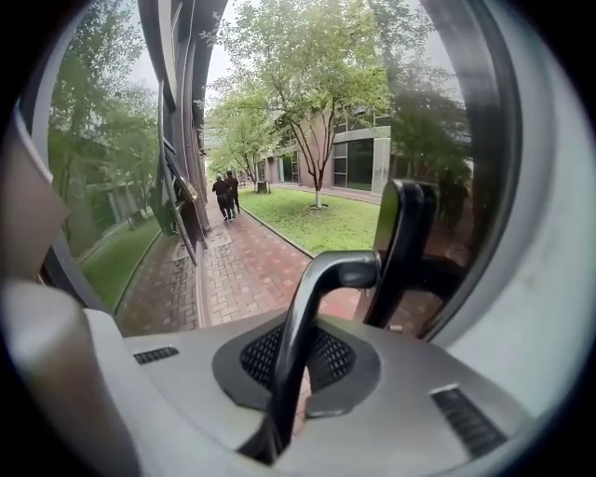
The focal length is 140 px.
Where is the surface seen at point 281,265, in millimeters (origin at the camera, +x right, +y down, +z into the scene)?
(-249, 434, 1944)

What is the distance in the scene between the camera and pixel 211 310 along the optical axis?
48.05 inches

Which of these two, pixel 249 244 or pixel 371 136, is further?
pixel 371 136

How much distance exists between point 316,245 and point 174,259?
247.4cm

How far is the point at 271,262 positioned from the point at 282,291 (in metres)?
0.59

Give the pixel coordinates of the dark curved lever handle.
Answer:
[312, 299]

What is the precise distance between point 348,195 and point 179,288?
634.9 cm

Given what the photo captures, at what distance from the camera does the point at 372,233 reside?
259.2 centimetres

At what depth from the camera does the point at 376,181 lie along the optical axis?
5.50m

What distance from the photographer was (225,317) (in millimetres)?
1178

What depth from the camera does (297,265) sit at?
6.282 ft

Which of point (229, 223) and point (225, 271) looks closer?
point (225, 271)

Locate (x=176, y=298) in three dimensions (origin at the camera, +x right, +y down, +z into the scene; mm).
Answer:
(-1433, 749, 1235)

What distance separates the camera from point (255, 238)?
8.870ft

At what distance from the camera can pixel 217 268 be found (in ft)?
6.11

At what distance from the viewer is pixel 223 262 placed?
2.01 m

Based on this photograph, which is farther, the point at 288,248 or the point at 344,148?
the point at 344,148

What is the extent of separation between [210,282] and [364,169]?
22.736ft
